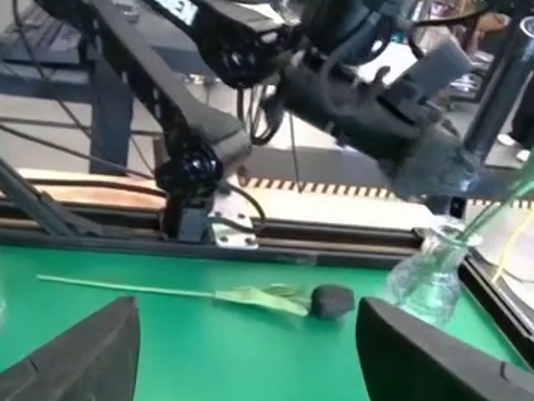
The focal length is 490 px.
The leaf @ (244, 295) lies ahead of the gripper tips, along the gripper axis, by 14.4 in.
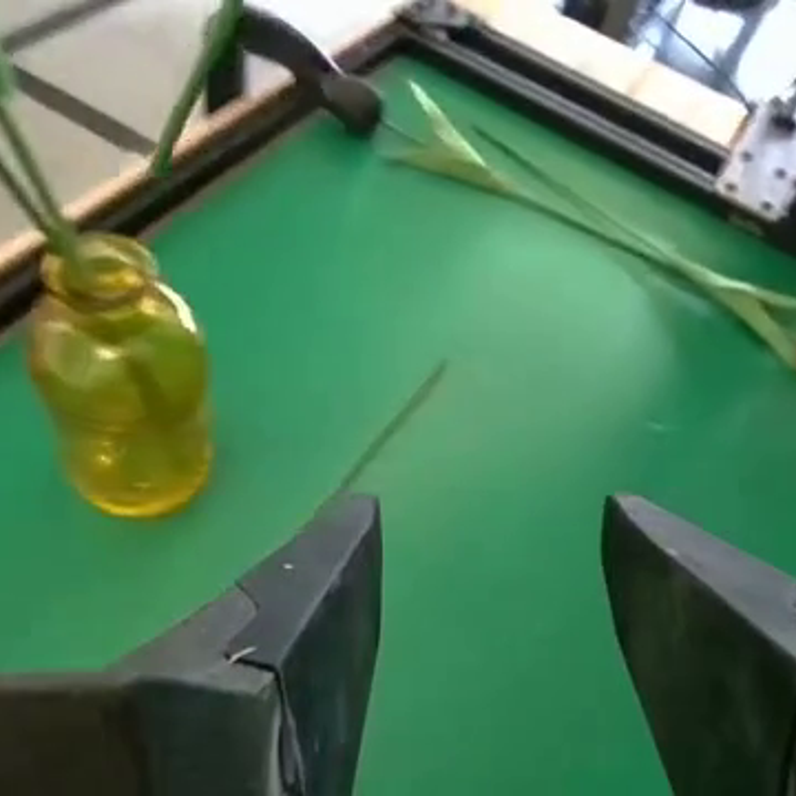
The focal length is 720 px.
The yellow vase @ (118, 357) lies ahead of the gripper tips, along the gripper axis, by 5.7 in.
